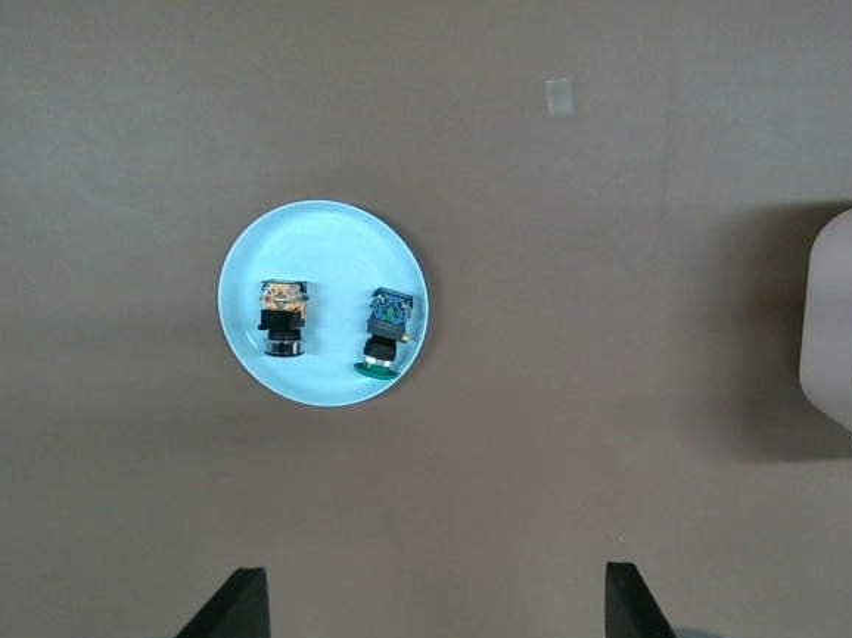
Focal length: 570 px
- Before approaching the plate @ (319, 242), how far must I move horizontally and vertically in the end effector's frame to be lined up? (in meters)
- Move the gripper 0.130 m left and 0.136 m up.
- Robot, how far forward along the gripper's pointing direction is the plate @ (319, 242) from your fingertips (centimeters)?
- Approx. 35.6 cm.
